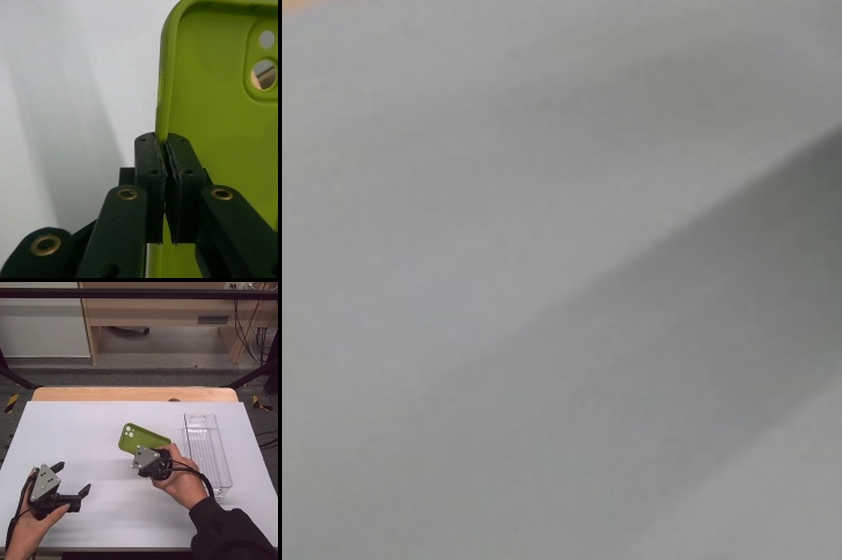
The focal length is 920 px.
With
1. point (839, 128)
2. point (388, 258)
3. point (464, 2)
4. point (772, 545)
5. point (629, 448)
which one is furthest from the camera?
point (464, 2)

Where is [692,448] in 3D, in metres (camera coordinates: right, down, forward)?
(0.031, 0.041, 0.223)

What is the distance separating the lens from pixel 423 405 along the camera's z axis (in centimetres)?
23.6

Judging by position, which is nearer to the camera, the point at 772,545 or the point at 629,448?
the point at 772,545

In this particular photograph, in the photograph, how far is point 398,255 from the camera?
0.286m

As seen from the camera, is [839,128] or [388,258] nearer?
[388,258]

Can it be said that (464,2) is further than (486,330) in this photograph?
Yes

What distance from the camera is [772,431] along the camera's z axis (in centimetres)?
22.5

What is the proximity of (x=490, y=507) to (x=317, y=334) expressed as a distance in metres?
0.081

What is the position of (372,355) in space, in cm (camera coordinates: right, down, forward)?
(-5.3, 2.1, 25.2)

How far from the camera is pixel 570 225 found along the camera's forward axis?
0.293 meters

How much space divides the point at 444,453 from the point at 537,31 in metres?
0.232

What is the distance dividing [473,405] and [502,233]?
0.073 m

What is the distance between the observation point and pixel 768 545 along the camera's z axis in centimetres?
20.2

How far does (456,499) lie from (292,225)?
130 millimetres

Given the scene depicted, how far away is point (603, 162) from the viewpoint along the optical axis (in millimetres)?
320

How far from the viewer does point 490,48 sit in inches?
15.37

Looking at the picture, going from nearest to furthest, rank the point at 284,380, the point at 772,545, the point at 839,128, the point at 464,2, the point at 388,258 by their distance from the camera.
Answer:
the point at 772,545
the point at 284,380
the point at 388,258
the point at 839,128
the point at 464,2

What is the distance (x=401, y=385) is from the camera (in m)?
0.243

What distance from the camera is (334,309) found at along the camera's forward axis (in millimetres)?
268

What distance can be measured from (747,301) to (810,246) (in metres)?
0.032

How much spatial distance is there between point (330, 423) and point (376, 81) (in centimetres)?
18.6

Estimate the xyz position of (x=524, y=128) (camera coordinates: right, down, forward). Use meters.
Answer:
(-0.015, -0.056, 0.340)
